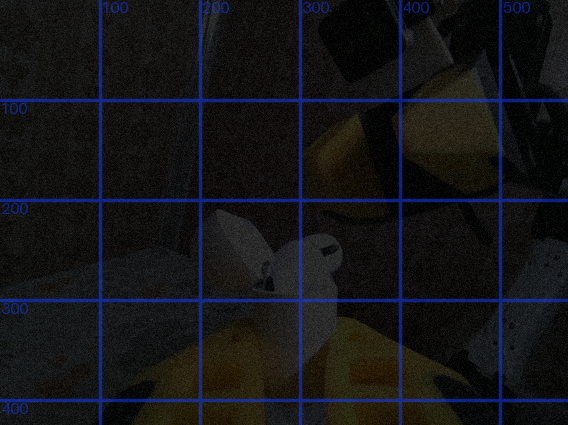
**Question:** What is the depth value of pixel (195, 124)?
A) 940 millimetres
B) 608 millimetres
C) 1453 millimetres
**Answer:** A) 940 millimetres

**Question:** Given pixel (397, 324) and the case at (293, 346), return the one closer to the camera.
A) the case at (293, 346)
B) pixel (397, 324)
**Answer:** A) the case at (293, 346)

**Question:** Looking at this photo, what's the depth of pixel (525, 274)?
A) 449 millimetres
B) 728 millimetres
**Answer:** A) 449 millimetres

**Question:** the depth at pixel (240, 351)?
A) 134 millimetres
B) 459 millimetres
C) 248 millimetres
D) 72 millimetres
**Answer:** D) 72 millimetres

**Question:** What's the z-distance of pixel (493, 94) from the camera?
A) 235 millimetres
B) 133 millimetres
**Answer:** B) 133 millimetres

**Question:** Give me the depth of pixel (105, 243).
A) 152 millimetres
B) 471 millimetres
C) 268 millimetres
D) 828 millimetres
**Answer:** D) 828 millimetres

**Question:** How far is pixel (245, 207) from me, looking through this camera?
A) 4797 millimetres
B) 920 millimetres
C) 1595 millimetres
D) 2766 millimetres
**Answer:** B) 920 millimetres

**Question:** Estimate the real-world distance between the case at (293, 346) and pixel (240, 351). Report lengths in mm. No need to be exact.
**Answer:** 12 millimetres

